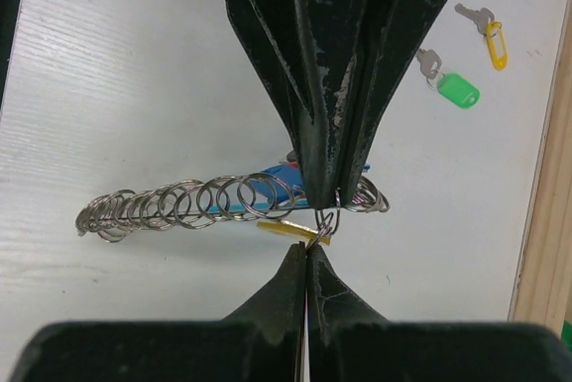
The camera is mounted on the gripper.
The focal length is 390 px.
With x growing to the right, is centre_x minus the yellow tag at x=498, y=53's x less than zero?

yes

If the left and right halves of the photo were swapped, would the green-tagged key at x=454, y=86 end up in the right half?

no

